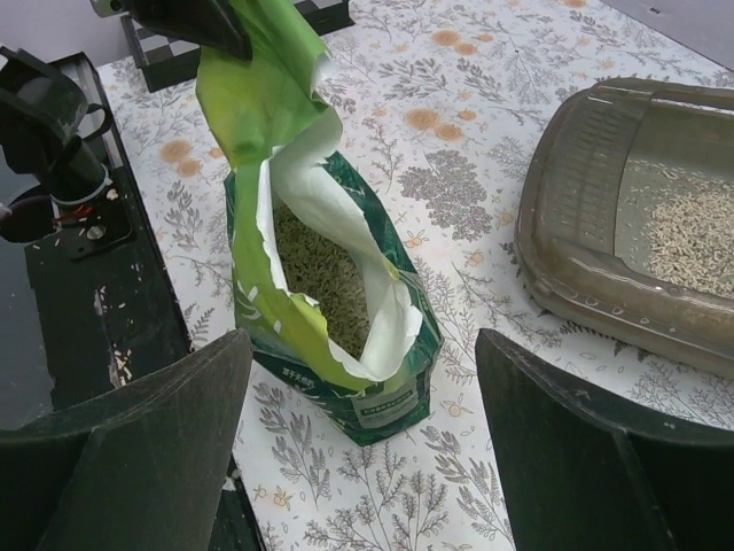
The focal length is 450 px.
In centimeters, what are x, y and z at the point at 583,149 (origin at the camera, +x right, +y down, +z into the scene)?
(18.6, -11.3, 38.7)

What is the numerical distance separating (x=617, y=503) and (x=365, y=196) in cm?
27.9

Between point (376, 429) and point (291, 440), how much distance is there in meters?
0.07

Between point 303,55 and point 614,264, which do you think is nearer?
point 303,55

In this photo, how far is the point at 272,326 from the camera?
0.597 feet

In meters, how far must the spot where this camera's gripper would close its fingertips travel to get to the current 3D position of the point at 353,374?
0.03

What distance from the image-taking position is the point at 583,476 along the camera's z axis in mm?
77

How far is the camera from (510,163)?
49.5cm

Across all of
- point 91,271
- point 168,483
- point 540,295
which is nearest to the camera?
point 168,483

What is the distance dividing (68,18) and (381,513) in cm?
77.1

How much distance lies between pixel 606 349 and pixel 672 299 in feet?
0.29

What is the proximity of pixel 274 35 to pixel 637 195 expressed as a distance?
0.41m

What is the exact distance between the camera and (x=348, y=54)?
63.6 centimetres

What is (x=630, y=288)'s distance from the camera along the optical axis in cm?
30.4

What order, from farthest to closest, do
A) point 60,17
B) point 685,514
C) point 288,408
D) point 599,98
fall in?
point 60,17 → point 599,98 → point 288,408 → point 685,514

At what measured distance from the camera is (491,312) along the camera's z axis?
39.8cm

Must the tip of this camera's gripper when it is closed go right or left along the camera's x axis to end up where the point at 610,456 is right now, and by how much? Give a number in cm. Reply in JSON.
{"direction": "right", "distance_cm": 3.9}

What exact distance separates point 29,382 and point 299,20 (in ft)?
1.31

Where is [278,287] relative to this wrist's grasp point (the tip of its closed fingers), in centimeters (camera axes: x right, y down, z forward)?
(-3.3, -1.6, 2.2)

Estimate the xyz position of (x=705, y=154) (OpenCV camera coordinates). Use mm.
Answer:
(333, -124, 438)

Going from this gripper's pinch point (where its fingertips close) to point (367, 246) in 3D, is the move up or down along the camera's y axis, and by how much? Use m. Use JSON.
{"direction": "up", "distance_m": 0.034}

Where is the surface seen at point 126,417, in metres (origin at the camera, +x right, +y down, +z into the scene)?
(-0.042, 0.024, 0.077)

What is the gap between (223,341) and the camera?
0.13m

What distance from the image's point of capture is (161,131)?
1.883 ft

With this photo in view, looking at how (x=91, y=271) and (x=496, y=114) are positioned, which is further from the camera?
(x=496, y=114)

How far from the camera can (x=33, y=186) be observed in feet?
1.76

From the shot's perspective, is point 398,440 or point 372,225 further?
point 398,440
